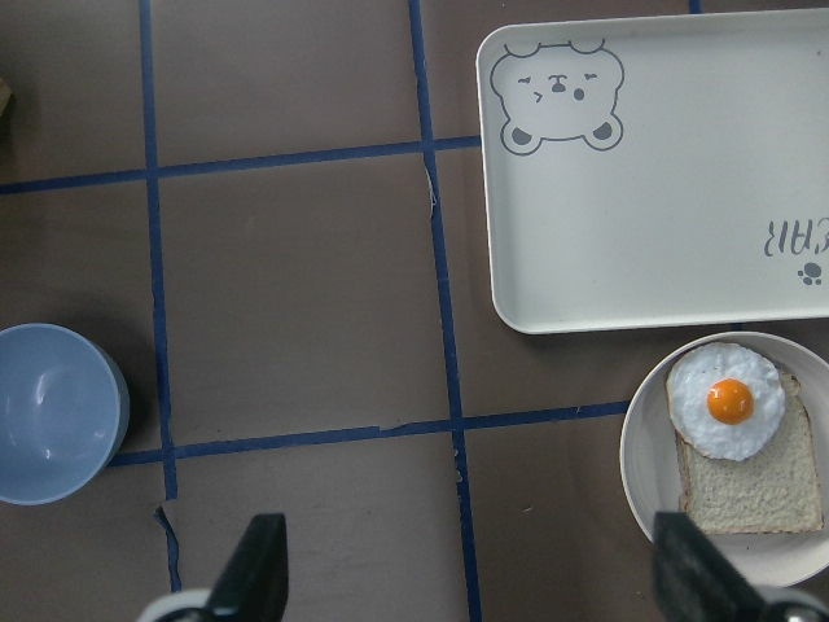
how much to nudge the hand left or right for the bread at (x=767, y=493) 10.3 inches right
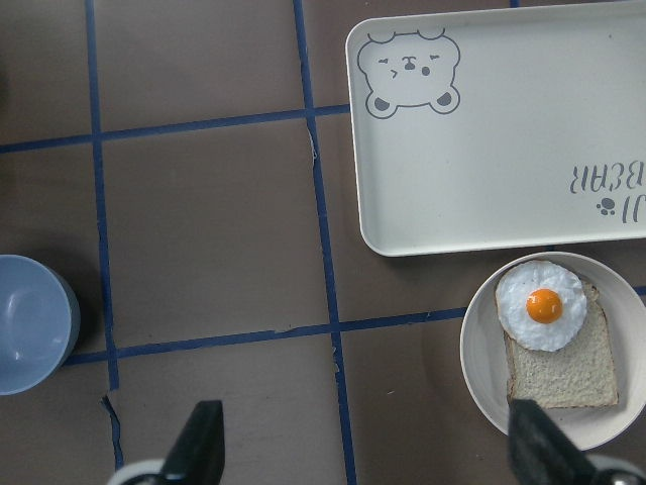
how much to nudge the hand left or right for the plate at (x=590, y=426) 10.1 inches right
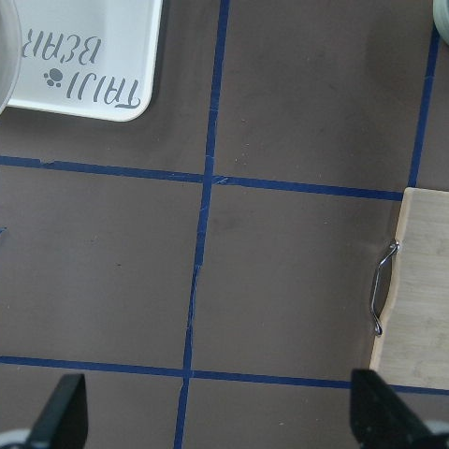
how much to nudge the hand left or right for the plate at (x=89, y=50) 4.5 inches left
